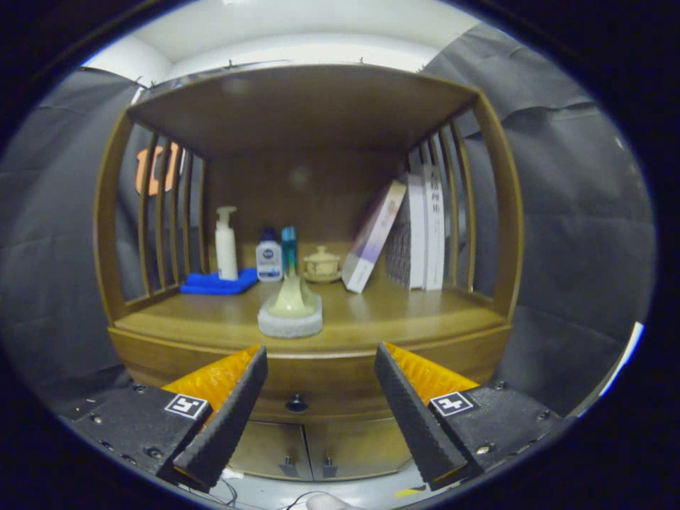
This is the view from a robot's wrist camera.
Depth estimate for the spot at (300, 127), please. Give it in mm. 455
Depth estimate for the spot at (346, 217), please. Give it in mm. 570
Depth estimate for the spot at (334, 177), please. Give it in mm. 555
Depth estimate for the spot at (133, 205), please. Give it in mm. 697
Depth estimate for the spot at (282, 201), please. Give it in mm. 548
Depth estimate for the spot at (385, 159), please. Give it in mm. 564
